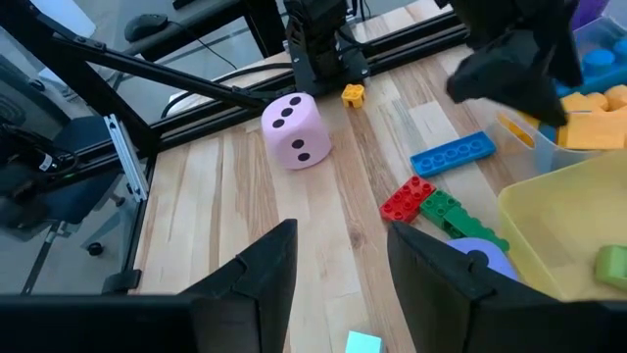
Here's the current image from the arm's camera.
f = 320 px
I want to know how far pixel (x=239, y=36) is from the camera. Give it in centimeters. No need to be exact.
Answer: Roughly 222 cm.
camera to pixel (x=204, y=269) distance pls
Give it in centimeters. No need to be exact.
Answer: Roughly 42 cm.
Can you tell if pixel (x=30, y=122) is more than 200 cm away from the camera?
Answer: No.
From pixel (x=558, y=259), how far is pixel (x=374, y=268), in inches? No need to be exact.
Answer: Roughly 7 in.
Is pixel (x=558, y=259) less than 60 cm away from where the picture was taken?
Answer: Yes.
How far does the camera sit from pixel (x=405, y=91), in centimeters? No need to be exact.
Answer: Roughly 50 cm.
